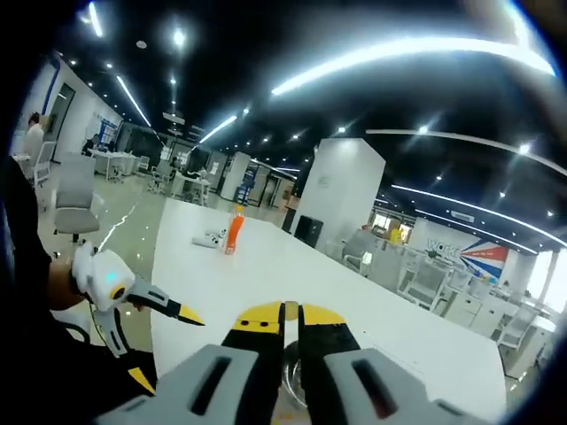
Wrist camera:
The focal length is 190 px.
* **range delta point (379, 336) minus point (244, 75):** -1.95 metres
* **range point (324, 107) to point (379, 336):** 3.24 metres
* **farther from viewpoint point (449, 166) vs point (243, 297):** point (449, 166)
